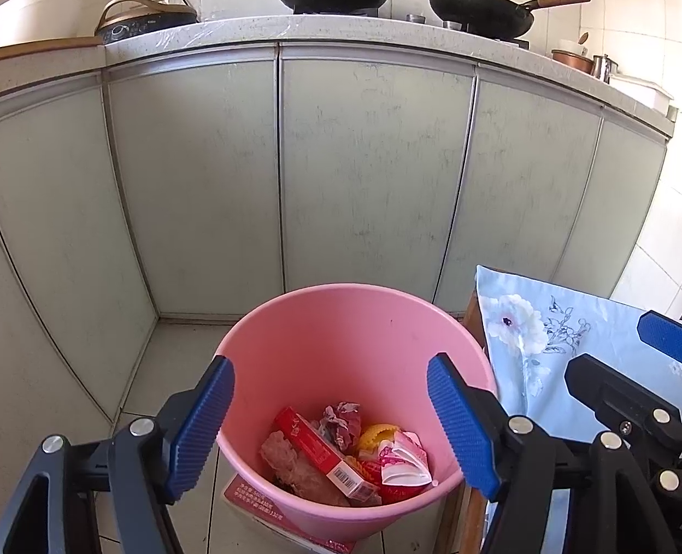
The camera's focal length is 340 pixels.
[INFO] straight-line distance the flat carton at (292, 531) to the red box at (319, 449) (cm): 14.4
[INFO] straight-line distance the spot at (465, 293) to the spot at (586, 208) (cm): 44.6
[INFO] straight-line distance the spot at (218, 33) to the pink bin at (335, 334) (cm): 56.9
[INFO] straight-line distance the spot at (326, 497) to the spot at (488, 70) (cm): 77.3
[INFO] straight-line distance the spot at (289, 23) to the spot at (150, 119) (cm): 34.3
